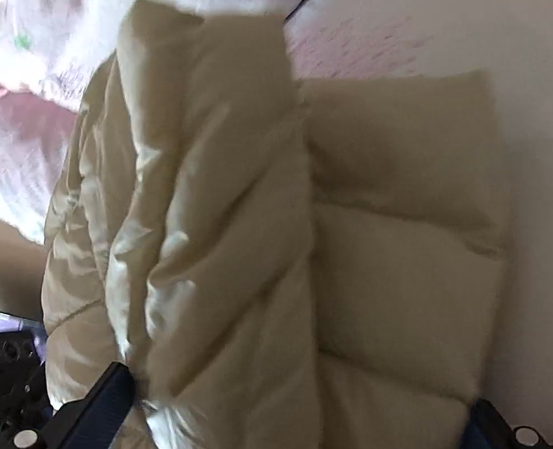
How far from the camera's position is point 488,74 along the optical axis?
4.66 inches

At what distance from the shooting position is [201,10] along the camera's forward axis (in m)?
0.271

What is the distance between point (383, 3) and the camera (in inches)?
7.49

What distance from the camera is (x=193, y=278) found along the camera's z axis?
80 mm

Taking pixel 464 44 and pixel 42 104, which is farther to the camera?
pixel 42 104

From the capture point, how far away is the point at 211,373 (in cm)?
7.7

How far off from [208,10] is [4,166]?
473 millimetres

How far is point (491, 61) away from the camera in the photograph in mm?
118

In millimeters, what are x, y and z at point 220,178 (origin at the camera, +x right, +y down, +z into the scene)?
(-14, -12, 86)

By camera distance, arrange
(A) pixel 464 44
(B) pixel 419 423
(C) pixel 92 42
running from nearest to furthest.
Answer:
(B) pixel 419 423 → (A) pixel 464 44 → (C) pixel 92 42

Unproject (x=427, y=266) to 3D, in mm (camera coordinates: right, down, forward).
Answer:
(44, 11, 94)

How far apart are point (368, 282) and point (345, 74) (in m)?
0.153

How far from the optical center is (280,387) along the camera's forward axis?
79mm

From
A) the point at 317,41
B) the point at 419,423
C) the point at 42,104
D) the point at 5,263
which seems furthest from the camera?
the point at 5,263

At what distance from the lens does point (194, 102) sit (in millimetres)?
89

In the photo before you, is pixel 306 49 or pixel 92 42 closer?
pixel 306 49

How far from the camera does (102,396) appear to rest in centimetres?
8.0

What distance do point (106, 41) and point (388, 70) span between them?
0.982 feet

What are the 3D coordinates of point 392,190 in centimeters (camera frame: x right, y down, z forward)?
(3.7, -1.1, 10.7)

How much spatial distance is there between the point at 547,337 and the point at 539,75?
9.8 cm

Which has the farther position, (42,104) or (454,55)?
(42,104)

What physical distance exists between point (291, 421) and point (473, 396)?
5.3 centimetres

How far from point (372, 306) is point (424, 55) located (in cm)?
13.5
